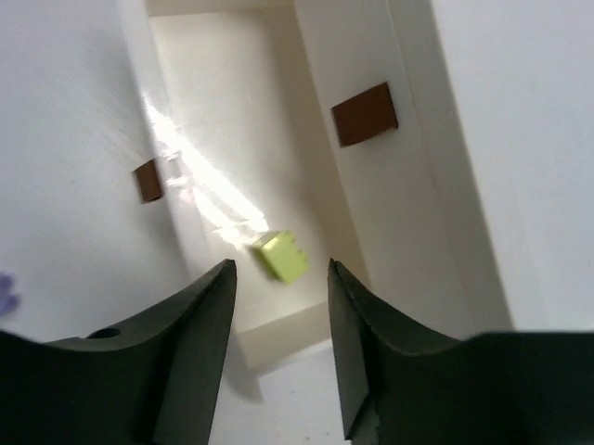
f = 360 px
If I'm looking through this camera, how far away is pixel [206, 314]? Answer in a sentence.
It's about 10.4 cm away.
distance camera pixel [232, 18]
Tell me briefly.
25.9 cm or so.
Find the distance between pixel [437, 222] and the camera. Answer in a sentence.
It's about 15.0 cm away.
Between pixel [446, 115] and pixel [227, 67], what's closest to the camera? Answer in a sentence.
It's pixel [446, 115].
